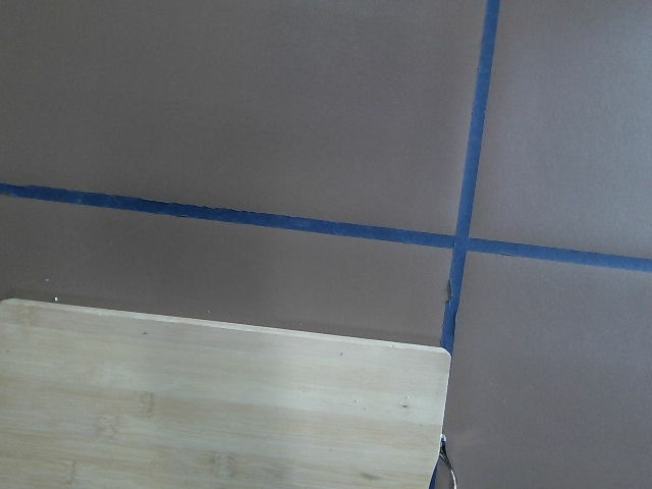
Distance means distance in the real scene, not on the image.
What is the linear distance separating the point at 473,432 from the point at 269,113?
29.3 cm

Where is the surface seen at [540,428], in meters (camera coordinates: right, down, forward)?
(0.168, 0.146, 0.370)

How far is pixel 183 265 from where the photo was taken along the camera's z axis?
1.171ft

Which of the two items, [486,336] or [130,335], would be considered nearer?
[130,335]

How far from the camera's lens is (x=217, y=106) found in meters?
0.35

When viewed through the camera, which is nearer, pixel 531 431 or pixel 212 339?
pixel 212 339

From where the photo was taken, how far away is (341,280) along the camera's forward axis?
36.1 centimetres

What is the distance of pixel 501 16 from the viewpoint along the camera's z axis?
1.182ft

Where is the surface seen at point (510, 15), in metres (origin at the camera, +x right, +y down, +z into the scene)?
(0.141, -0.174, 0.360)

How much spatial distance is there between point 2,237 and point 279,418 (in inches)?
9.72

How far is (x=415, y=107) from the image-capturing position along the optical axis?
0.36 metres

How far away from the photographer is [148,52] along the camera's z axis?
1.154ft

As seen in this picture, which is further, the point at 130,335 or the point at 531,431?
the point at 531,431

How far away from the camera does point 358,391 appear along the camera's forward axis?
35.0cm

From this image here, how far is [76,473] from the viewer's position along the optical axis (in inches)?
13.51

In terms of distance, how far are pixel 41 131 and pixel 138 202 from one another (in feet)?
0.29

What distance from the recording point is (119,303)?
0.36m

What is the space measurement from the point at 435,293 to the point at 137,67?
0.929 ft

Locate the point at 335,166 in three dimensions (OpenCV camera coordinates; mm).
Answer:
(6, -58, 359)

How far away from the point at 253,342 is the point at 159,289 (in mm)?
82

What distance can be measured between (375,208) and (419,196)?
0.115ft
